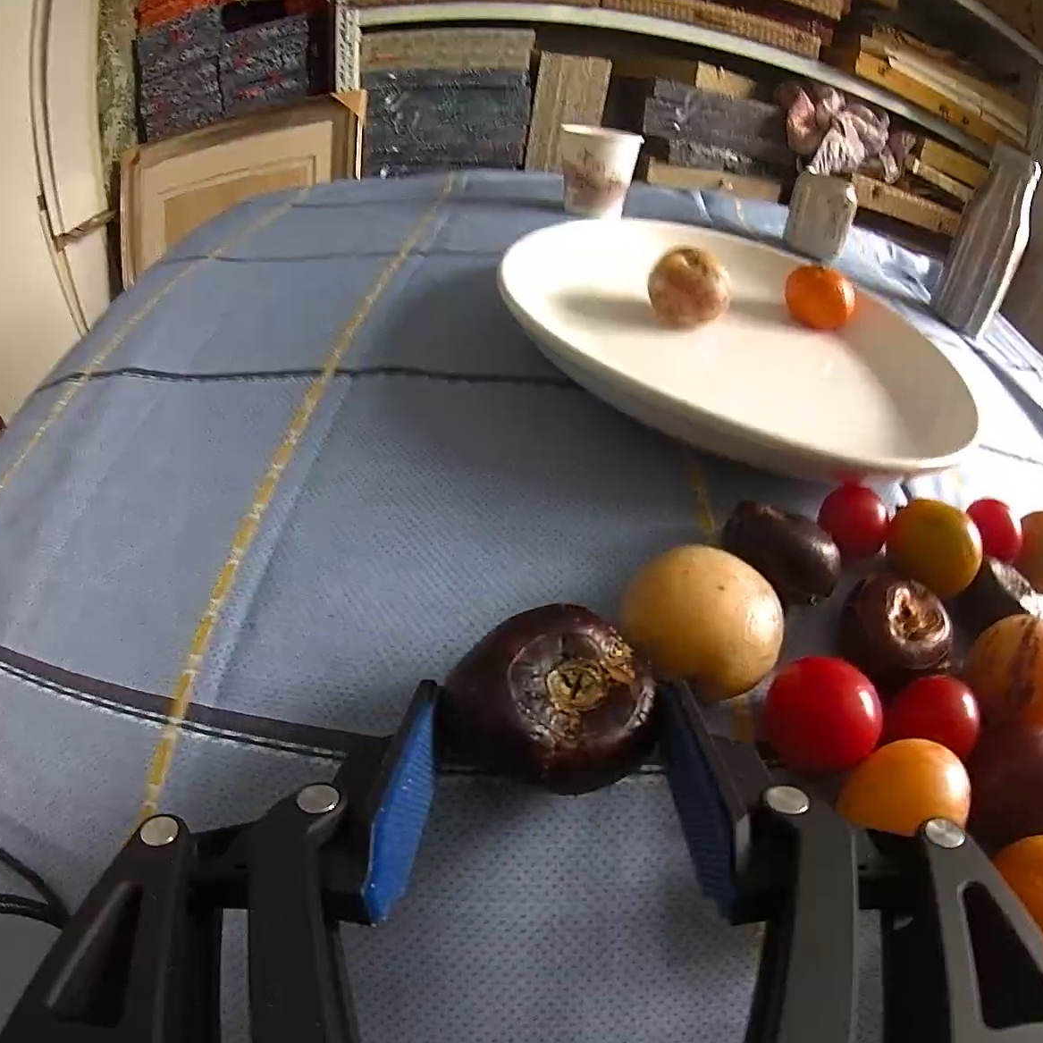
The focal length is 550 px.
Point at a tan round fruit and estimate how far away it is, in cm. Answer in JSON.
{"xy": [702, 619], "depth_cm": 12.8}
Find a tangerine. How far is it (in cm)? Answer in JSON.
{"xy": [820, 298], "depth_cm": 27.6}
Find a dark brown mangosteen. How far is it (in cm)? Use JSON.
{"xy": [555, 695], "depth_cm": 10.9}
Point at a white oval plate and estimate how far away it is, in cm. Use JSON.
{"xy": [738, 391], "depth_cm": 23.2}
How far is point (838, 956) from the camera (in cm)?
4.5
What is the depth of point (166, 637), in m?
0.137
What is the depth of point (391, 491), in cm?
18.4
